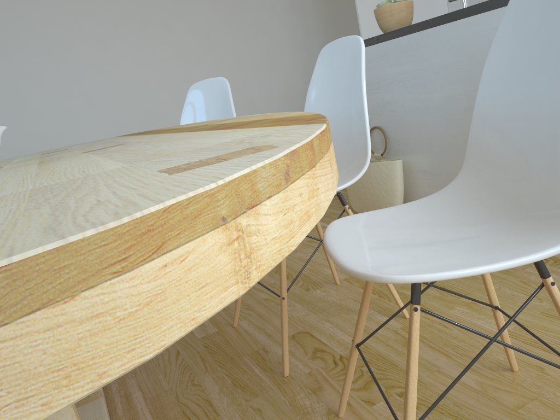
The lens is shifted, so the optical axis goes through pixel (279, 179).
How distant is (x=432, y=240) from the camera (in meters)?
0.90

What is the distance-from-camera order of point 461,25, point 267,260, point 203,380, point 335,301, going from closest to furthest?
point 267,260 → point 203,380 → point 335,301 → point 461,25

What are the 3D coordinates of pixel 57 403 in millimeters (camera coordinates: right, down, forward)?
(-90, 91, 196)

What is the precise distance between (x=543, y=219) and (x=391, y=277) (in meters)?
0.31

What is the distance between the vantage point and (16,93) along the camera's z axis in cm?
405

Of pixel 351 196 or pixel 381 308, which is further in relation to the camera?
pixel 351 196

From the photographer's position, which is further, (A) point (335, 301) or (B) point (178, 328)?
(A) point (335, 301)

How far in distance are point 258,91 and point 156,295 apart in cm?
487

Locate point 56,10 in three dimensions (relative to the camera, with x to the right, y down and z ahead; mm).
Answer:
(-1912, -1441, 4133)

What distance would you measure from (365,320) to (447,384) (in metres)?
0.33

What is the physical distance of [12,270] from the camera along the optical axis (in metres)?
0.18

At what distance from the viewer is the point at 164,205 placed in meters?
0.24

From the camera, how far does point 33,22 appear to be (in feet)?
13.3

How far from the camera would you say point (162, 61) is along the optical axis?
4.55 metres

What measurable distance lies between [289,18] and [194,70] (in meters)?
1.19

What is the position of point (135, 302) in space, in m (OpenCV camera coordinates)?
(-0.07, 0.06, 0.22)

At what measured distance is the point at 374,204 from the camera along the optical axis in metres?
2.62

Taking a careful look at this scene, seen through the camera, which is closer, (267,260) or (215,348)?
(267,260)

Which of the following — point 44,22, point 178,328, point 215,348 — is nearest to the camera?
point 178,328

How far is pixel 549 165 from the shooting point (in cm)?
85

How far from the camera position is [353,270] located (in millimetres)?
759

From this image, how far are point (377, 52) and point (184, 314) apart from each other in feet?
7.96

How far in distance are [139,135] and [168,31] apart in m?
3.42
